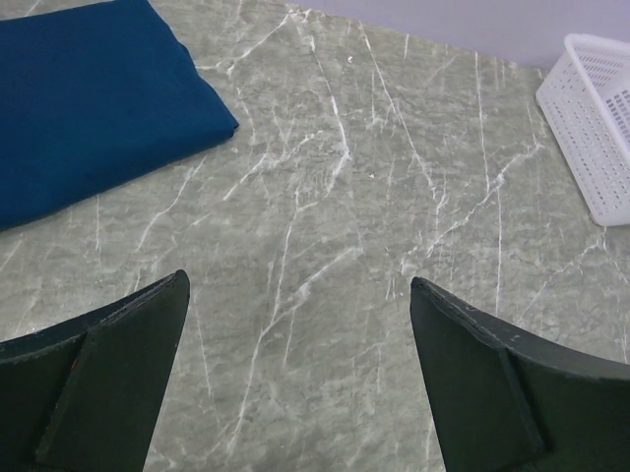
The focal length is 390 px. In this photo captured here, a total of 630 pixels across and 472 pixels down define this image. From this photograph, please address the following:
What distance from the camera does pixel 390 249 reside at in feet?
1.541

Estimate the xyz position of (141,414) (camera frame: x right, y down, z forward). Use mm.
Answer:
(-50, 51, 110)

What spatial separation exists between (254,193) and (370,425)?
273 millimetres

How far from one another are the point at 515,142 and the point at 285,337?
20.43 inches

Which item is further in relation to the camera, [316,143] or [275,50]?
[275,50]

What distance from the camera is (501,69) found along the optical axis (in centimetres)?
71.1

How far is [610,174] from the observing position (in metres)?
0.588

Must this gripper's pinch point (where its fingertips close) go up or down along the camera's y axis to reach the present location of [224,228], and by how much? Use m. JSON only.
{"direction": "up", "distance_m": 0.028}

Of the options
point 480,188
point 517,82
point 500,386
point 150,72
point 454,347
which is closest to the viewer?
point 500,386

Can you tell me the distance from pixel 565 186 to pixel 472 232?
0.252m

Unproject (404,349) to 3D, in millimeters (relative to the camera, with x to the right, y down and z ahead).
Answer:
(100, 123, 427)

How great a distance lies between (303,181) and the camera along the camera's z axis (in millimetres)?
462

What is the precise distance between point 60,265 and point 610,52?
0.903m

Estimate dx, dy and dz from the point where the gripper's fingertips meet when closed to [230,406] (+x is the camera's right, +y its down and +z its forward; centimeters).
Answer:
(-6.9, 13.4, 19.6)

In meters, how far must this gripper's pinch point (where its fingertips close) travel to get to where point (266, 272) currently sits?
0.258

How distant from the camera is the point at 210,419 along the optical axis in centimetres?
33.6

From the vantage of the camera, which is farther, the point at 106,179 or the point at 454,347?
the point at 106,179

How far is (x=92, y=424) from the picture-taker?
0.282 ft

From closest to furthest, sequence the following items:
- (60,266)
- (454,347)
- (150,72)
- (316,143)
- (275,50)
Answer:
(454,347) → (60,266) → (150,72) → (316,143) → (275,50)

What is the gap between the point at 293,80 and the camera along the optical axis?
518 mm

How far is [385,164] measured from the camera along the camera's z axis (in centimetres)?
51.8

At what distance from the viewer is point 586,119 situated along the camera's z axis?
0.610 m

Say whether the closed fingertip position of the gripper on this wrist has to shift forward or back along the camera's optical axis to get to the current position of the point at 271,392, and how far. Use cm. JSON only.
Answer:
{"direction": "forward", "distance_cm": 21.2}

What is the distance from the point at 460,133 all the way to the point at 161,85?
0.433 meters

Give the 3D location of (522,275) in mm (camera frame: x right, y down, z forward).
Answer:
(290, 52, 532)

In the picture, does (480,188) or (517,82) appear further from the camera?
(517,82)

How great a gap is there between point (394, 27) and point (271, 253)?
1.533 ft
